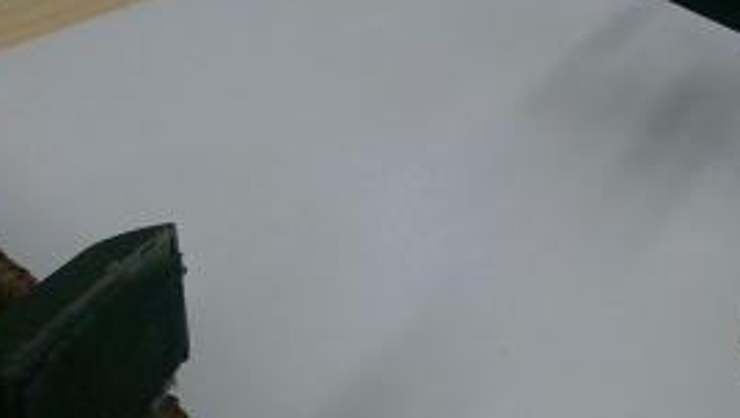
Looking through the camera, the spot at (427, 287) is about 29.3 cm away.
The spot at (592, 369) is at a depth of 27.4 cm.
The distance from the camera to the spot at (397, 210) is 32.6 cm.
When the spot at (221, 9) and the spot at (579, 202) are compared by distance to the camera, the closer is the spot at (579, 202).
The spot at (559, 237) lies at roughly 32.8 cm from the camera.
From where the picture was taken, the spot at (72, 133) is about 33.4 cm away.
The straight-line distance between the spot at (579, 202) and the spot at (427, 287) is 12.0 cm.
